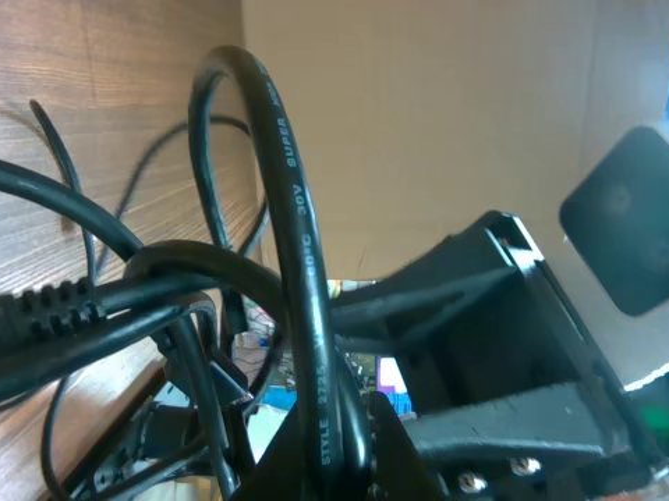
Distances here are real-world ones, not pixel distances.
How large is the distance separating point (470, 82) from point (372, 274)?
1.469 feet

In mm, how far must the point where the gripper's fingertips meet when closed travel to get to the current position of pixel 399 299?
45

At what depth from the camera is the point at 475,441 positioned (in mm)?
111

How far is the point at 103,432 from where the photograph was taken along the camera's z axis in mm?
509

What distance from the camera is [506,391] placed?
5.99 inches

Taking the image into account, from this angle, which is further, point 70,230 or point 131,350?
point 131,350

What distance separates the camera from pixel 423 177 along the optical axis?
92.6 cm

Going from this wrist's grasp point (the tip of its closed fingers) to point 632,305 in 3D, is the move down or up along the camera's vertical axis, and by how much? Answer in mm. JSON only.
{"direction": "up", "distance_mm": 18}

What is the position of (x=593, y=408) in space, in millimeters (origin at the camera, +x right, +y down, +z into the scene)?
(72, 44, 123)

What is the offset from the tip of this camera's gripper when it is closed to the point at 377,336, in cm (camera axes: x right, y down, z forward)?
(1.4, -0.4, 6.5)

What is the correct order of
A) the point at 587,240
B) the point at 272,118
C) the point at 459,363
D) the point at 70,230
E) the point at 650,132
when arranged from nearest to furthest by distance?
the point at 272,118
the point at 650,132
the point at 587,240
the point at 459,363
the point at 70,230

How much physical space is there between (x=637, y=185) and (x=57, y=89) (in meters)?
0.48

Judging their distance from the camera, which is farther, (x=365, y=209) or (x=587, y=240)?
(x=365, y=209)

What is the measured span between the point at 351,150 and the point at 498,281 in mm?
808

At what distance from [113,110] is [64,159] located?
9.9 cm

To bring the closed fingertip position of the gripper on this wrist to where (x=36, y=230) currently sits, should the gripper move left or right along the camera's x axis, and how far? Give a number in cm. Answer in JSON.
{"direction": "left", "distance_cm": 27.0}

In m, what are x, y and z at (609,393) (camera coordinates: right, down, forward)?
(0.082, 0.043, 0.132)

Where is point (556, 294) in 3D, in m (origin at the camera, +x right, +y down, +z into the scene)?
(0.075, 0.015, 0.149)

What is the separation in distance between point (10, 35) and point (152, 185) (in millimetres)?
237

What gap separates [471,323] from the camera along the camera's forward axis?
16.4cm

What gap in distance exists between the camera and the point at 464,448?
0.365 ft

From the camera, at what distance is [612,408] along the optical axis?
4.89 inches

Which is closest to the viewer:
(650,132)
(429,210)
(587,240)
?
(650,132)

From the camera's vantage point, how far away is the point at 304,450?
0.07 metres

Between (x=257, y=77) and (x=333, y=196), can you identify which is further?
(x=333, y=196)

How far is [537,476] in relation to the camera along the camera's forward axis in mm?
135

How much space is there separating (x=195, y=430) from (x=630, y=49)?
93.6cm
